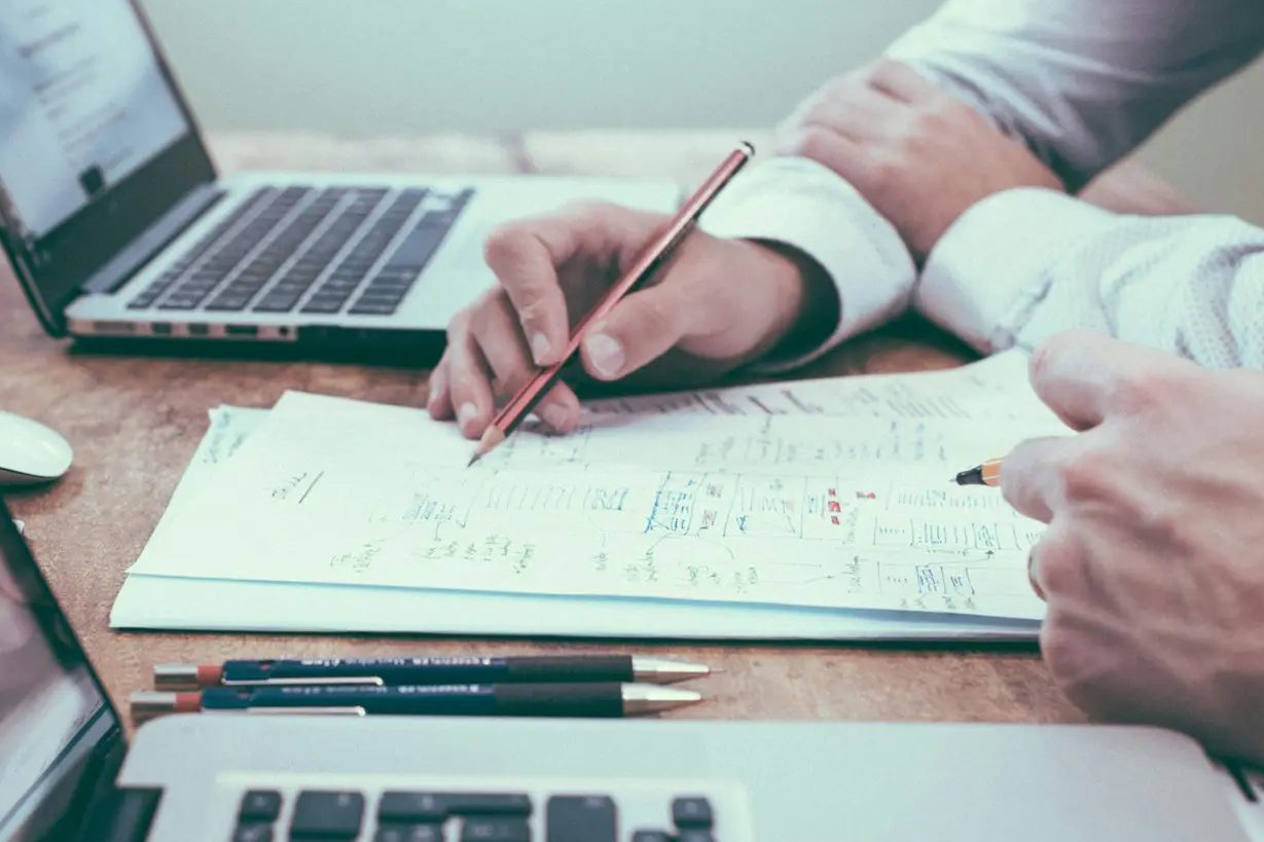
Next: overall length of the black pen at pixel (420,700). Answer: Maybe 13.3 centimetres.
From where this photo was taken, how far away is the black pen at pixel (420,700)? Answer: The depth is 44.3 centimetres.
What's the depth to the handwritten note at pixel (639,497)? Answer: 53.9 centimetres.
